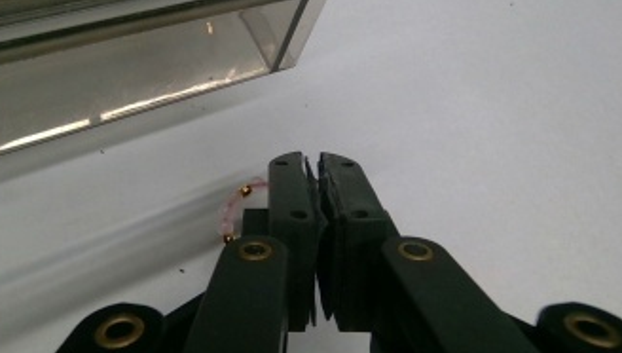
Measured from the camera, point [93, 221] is 11 cm away.
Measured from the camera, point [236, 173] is 12 cm away.
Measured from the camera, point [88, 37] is 6 cm away.
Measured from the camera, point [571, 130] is 17 cm away.
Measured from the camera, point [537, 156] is 16 cm away.
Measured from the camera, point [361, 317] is 8 cm away.
